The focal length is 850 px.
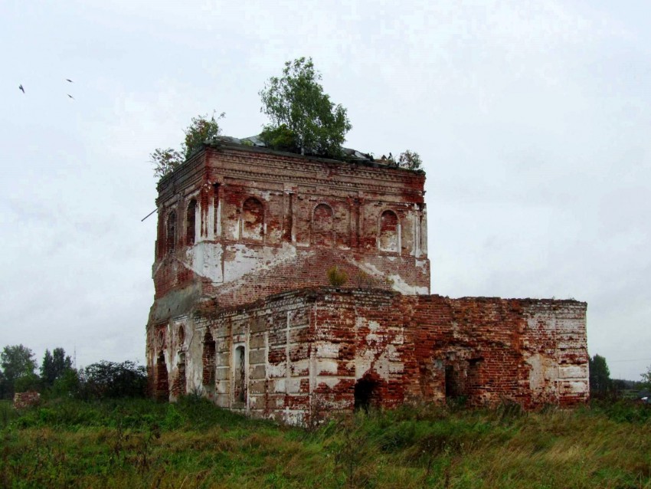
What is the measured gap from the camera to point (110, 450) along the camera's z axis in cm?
1298

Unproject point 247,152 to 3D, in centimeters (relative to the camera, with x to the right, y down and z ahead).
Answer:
(-223, -264, 2428)

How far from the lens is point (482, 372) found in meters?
18.8

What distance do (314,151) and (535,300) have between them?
358 inches

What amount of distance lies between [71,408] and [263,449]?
8.71m

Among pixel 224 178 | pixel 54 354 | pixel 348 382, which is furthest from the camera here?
pixel 54 354

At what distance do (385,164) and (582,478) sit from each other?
641 inches

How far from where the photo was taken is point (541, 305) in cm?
1969

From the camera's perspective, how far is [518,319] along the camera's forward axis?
19406 mm

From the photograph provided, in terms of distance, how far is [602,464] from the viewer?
12.3 meters

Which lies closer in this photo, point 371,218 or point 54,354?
point 371,218

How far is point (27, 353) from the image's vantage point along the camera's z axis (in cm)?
7619

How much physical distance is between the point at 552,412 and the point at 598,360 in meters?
42.0

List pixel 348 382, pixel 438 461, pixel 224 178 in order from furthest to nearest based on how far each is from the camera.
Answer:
pixel 224 178
pixel 348 382
pixel 438 461

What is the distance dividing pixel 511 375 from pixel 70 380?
13636 millimetres

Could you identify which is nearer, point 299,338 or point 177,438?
point 177,438

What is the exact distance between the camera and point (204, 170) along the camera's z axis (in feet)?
78.0

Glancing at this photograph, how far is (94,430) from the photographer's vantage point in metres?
15.9

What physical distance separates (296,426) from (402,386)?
244 centimetres

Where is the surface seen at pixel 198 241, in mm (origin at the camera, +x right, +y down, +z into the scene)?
(-3526, -96, 23578)

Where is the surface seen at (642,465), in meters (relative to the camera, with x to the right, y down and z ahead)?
(4.57, 3.18, 12.20)

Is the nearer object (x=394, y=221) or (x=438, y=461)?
(x=438, y=461)

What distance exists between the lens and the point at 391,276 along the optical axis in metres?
25.5
